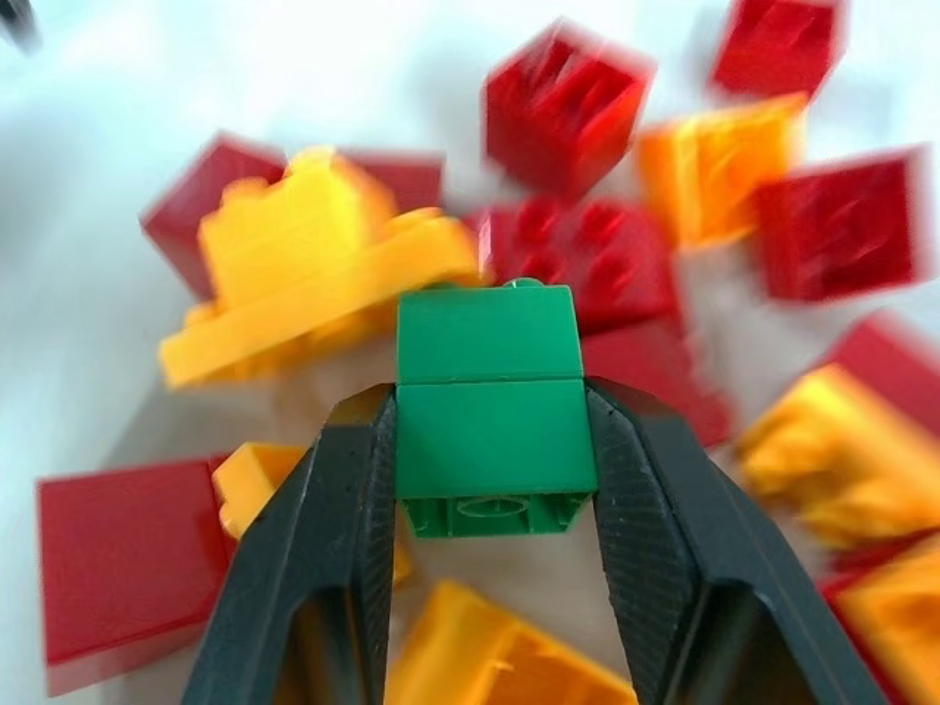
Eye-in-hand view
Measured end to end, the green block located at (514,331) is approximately 3cm.
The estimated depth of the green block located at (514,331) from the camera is 10cm.
